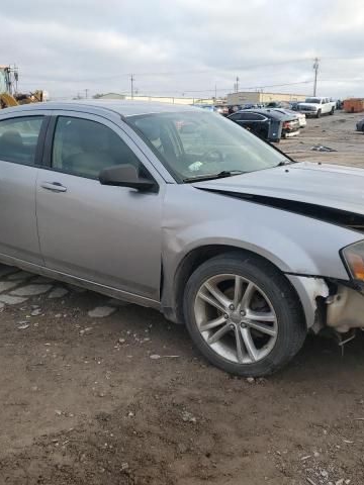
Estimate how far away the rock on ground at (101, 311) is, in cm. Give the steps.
Edge pixels: (87, 314), (115, 309)
Actual size ≈ 22.5 cm
Size in the image = √((115 − 87)² + (314 − 309)²) = 28 px
Focal length ≈ 500 px
Distance = focal length × actual size / size in the image = 500 × 22.5 / 28 = 401.8 cm
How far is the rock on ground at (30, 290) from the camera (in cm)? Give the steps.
Edge pixels: (9, 292), (51, 287)
Actual size ≈ 37.6 cm
Size in the image = √((51 − 9)² + (292 − 287)²) = 42 px
Distance = focal length × actual size / size in the image = 500 × 37.6 / 42 = 447.6 cm
